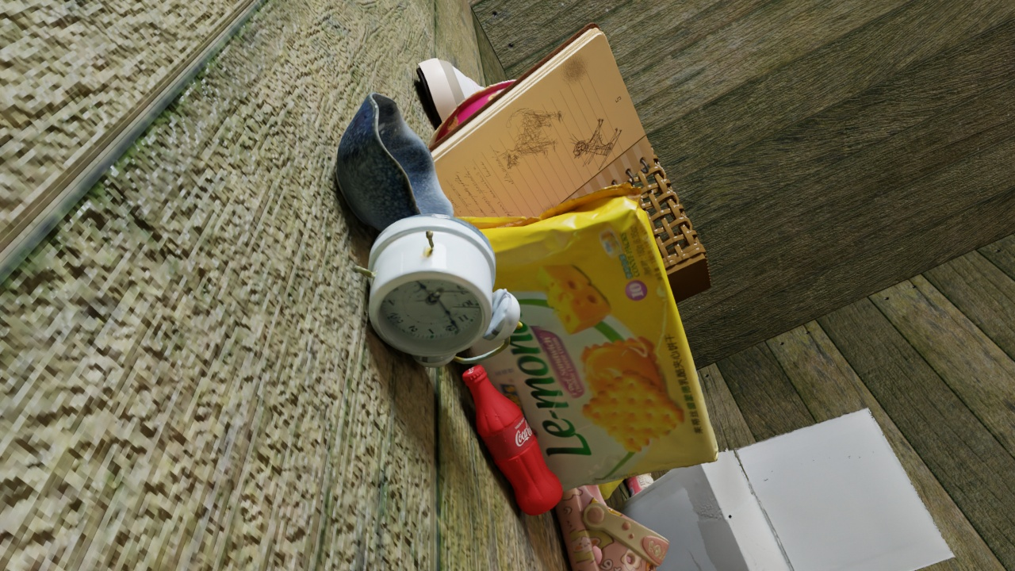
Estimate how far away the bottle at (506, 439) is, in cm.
54.5
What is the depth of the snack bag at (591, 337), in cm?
56.3
